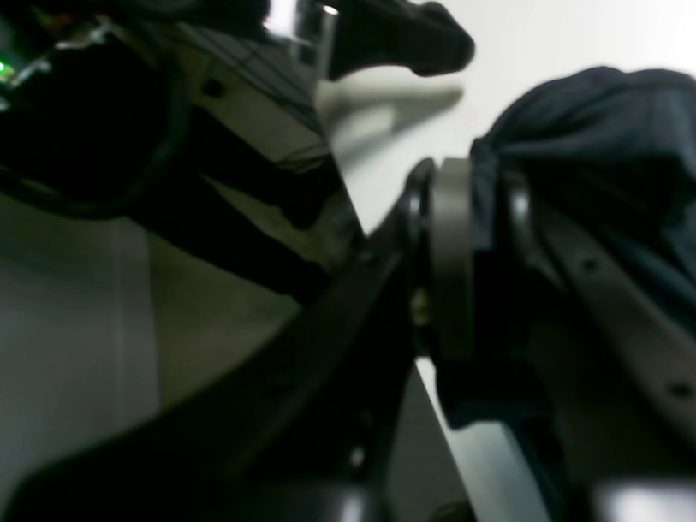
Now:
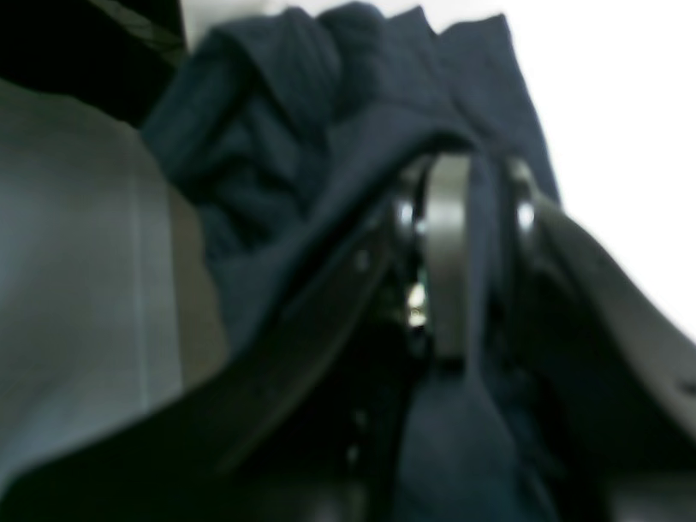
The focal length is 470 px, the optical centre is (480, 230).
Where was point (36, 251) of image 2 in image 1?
[18, 391]
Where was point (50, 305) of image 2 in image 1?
[29, 451]
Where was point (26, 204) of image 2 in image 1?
[11, 341]
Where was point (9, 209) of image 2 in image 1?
out of view
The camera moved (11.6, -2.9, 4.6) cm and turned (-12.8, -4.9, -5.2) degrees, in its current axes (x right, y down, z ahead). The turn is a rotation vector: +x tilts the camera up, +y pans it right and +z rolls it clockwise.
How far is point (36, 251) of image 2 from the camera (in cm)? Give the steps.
Match in image 1: (18, 391)
Lens distortion: too large to triangulate
Depth ≈ 117.1 cm
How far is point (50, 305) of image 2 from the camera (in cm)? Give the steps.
Match in image 1: (29, 451)
Lens distortion: too large to triangulate
Depth ≈ 116.0 cm
